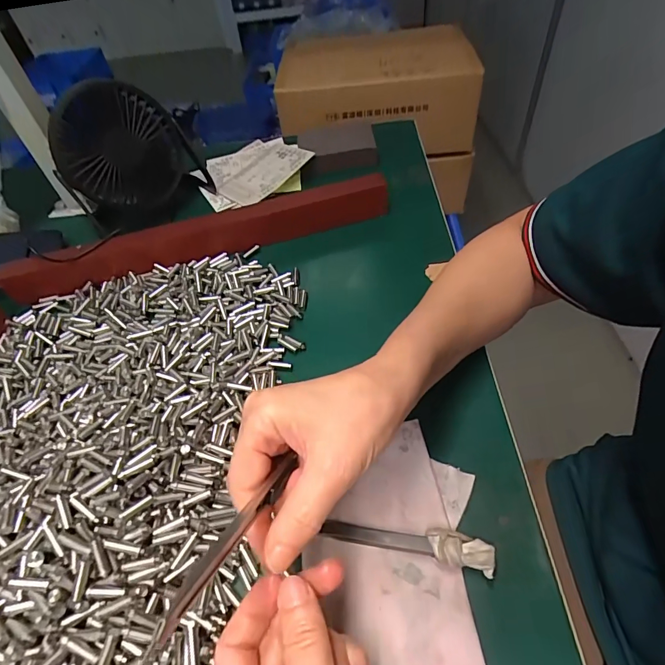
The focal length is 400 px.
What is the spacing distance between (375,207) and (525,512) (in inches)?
12.25

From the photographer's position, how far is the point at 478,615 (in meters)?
0.215

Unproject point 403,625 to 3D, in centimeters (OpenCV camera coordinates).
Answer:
(3.7, 15.2, 20.9)

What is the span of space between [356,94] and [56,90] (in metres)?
1.492

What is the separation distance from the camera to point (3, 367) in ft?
1.150

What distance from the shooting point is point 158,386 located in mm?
311

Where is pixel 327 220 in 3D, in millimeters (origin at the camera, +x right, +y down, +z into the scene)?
(-5, -118, 425)

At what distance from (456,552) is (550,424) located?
30.9cm

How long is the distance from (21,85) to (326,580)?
0.518 metres

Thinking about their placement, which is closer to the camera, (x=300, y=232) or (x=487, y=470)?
(x=487, y=470)

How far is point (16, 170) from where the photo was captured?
18.14 inches

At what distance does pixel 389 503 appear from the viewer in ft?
0.830

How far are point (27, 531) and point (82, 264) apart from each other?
260 mm

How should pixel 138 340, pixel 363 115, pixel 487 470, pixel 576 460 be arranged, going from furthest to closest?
pixel 363 115 > pixel 576 460 > pixel 138 340 > pixel 487 470

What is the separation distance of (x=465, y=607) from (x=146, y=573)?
0.568ft

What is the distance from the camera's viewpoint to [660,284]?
0.224m

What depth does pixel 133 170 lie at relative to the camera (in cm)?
44.9

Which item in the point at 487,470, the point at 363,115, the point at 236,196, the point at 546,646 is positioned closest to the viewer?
the point at 546,646

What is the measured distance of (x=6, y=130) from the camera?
43.1cm

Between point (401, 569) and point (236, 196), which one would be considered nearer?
point (401, 569)

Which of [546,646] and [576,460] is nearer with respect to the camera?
[546,646]

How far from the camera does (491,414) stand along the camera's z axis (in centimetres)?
27.7

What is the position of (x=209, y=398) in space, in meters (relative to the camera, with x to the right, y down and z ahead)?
(-0.093, 0.049, 0.304)
